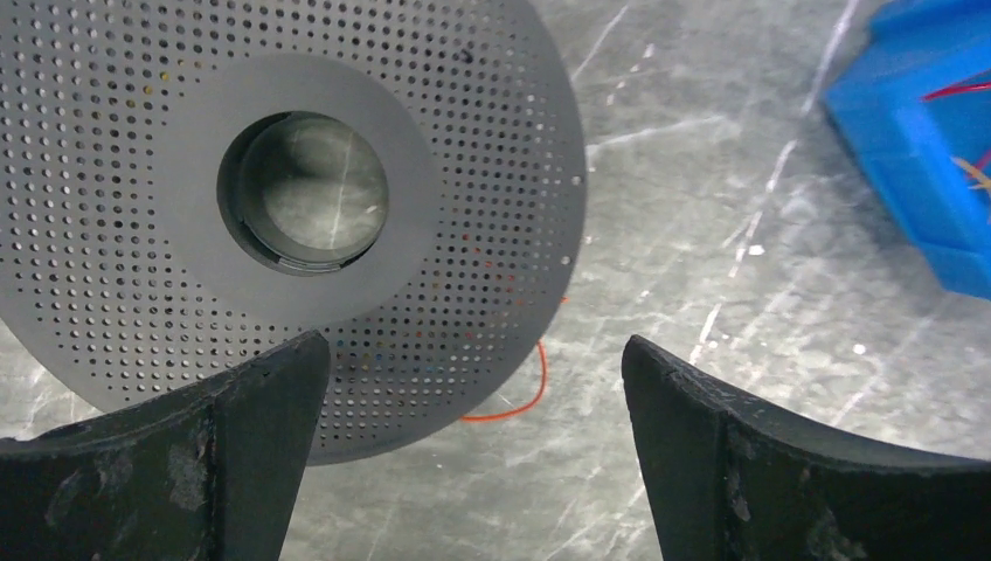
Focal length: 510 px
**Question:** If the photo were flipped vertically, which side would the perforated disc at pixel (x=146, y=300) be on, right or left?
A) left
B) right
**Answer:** A

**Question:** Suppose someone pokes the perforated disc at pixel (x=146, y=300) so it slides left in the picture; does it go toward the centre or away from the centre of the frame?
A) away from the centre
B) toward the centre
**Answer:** A

